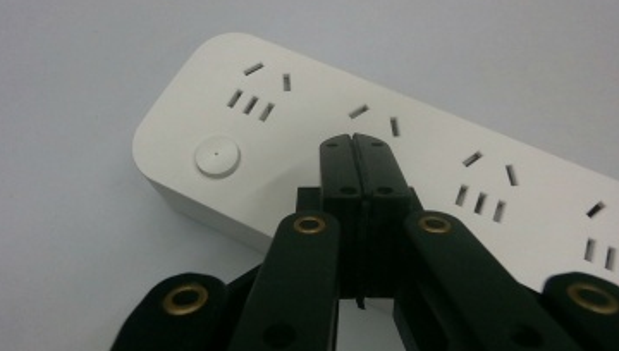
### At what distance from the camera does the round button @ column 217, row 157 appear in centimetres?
Roughly 12.5 cm.

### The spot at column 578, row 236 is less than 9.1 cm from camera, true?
no

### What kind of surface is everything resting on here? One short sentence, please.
It's a plain, smooth, pale grey surface.

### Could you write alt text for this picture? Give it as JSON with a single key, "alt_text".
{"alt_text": "A black robotic gripper with closed jaws in front of a white power strip on a plain pale surface."}

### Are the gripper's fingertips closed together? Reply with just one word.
Yes

